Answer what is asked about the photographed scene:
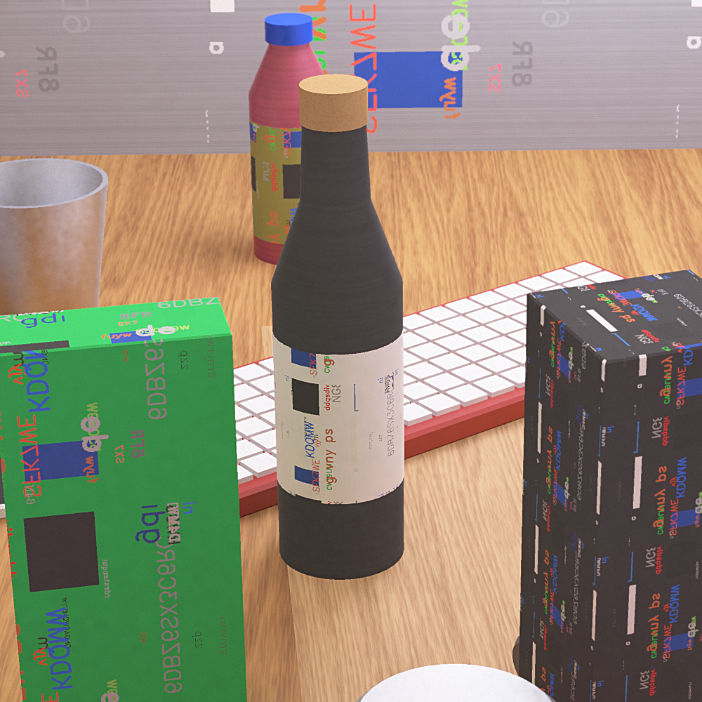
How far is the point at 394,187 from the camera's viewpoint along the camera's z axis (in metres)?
1.484

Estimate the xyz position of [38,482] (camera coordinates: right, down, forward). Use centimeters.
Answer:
(-12.1, 5.1, 81.0)

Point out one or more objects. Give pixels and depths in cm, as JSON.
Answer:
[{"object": "cup", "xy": [50, 235], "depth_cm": 118.2}]

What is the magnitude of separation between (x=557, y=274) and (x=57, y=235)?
309 millimetres

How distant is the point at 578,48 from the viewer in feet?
5.000

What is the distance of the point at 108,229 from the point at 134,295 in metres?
0.121

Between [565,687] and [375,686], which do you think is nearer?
[375,686]

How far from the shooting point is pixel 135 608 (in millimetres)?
840

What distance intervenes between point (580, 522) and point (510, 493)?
12.10 inches

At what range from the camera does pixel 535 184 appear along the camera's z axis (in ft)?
4.872

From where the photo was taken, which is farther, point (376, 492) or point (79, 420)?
point (376, 492)

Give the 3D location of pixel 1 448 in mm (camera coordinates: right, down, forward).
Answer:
(-133, 37, 801)

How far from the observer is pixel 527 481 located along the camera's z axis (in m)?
0.795

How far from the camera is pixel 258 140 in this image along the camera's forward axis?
52.12 inches

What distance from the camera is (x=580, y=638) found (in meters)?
0.767

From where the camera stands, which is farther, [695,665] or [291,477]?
[291,477]

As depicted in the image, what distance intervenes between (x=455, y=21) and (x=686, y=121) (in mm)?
187

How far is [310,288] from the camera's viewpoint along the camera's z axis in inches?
36.52
